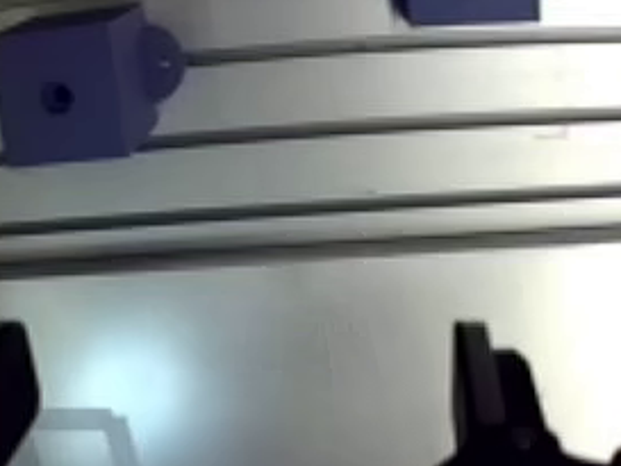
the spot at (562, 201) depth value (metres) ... 0.53
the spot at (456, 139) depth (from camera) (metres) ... 0.52
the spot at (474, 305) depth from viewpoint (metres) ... 0.55
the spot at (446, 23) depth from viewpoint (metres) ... 0.47
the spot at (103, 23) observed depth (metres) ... 0.44
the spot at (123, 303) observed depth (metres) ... 0.56
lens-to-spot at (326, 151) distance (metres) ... 0.53
